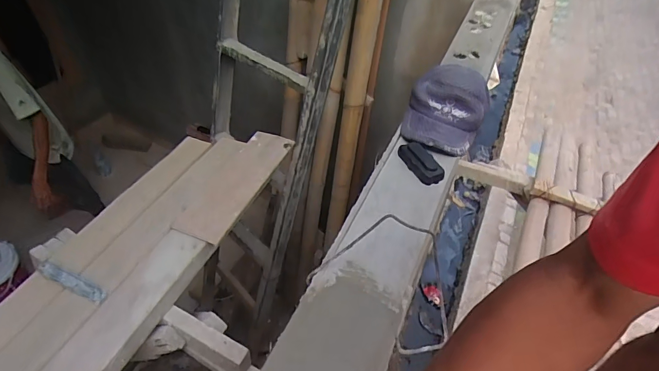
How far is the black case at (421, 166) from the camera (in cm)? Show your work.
Edges: (404, 144), (437, 183)
Physical size ≈ 10.3 cm
Apparent size = √((437 − 404)² + (183 − 144)²) = 51 px
Focal length ≈ 390 px
Distance from the camera = focal length × physical size ÷ apparent size = 390 × 10.3 ÷ 51 = 78.8 cm
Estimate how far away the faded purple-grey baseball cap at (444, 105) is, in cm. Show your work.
Edges: (462, 65), (432, 147)
Physical size ≈ 19.2 cm
Apparent size = √((462 − 432)² + (147 − 65)²) = 87 px
Distance from the camera = focal length × physical size ÷ apparent size = 390 × 19.2 ÷ 87 = 86.1 cm
